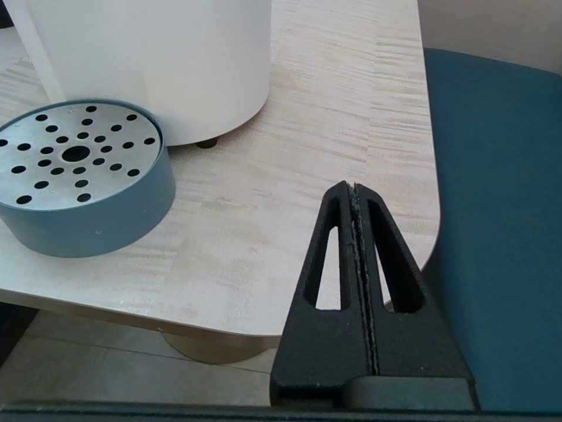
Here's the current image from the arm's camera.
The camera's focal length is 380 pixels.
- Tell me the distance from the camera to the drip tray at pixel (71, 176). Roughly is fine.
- 260 millimetres
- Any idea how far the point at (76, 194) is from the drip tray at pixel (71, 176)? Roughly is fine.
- 21 millimetres
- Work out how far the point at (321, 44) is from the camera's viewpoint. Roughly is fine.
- 499 millimetres
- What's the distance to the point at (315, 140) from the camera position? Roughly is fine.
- 361 millimetres
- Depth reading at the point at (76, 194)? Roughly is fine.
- 247 millimetres
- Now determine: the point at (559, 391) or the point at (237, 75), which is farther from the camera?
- the point at (559, 391)
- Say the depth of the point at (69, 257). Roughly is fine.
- 266 millimetres
